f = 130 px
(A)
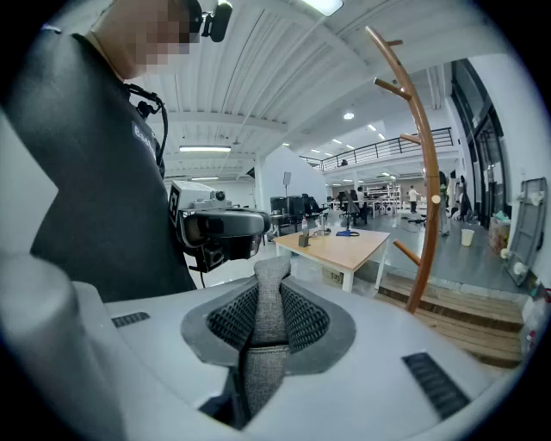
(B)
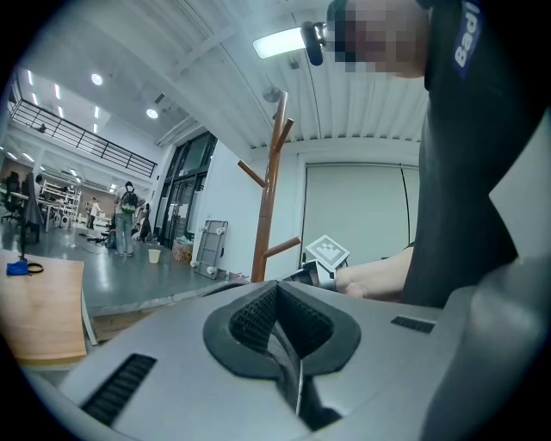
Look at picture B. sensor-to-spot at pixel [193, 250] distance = 249.1 cm
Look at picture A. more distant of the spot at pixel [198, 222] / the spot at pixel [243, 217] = the spot at pixel [198, 222]
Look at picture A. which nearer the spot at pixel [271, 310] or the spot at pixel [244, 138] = the spot at pixel [271, 310]
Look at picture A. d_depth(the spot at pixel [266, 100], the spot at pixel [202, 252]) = 161.9 cm
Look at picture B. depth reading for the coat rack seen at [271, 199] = 31.0 cm
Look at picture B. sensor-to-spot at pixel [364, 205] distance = 184.7 cm
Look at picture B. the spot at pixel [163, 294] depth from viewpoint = 125.9 cm
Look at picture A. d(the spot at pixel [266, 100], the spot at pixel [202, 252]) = 264.4 cm
